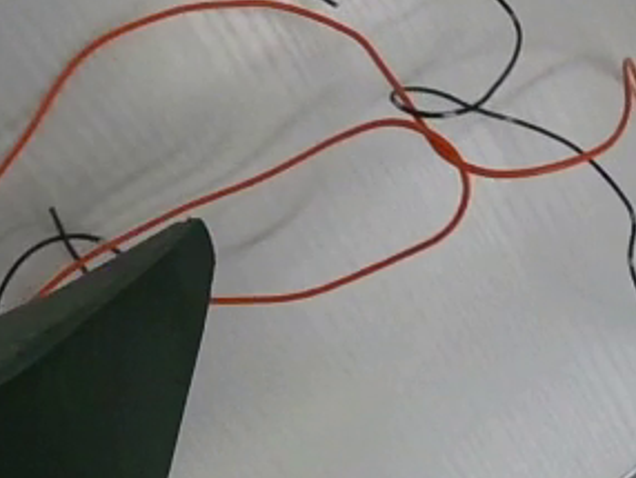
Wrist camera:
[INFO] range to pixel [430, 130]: 25.6 cm
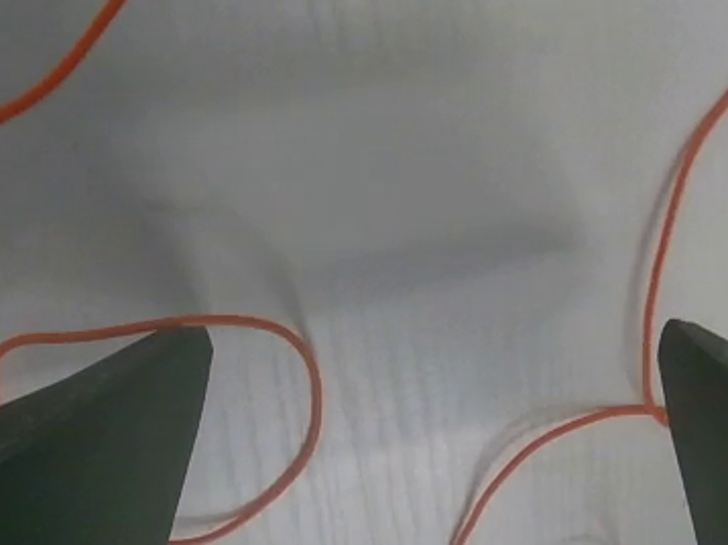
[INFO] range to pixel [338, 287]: 16.9 cm
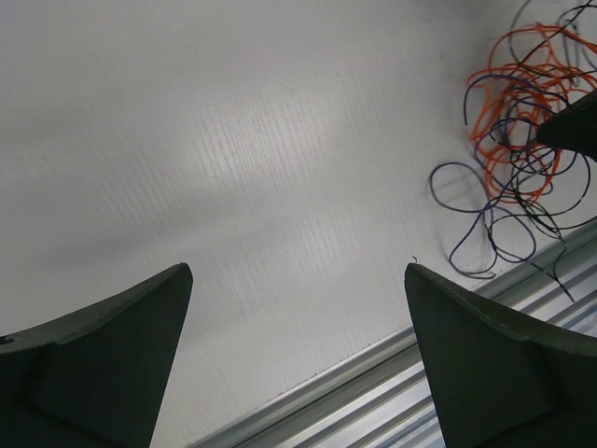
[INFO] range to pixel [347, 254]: 28.0 cm
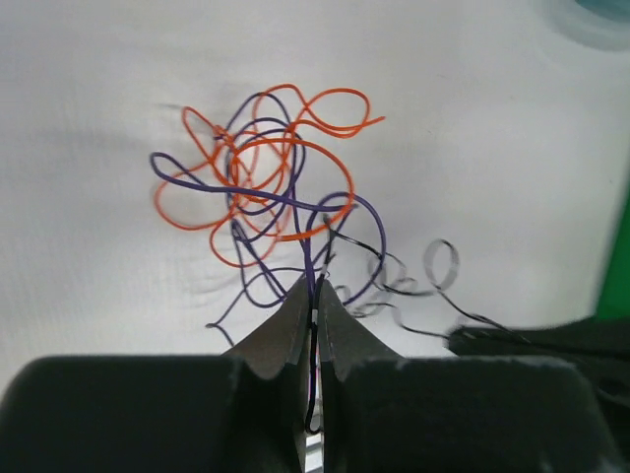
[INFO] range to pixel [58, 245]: 22.0 cm
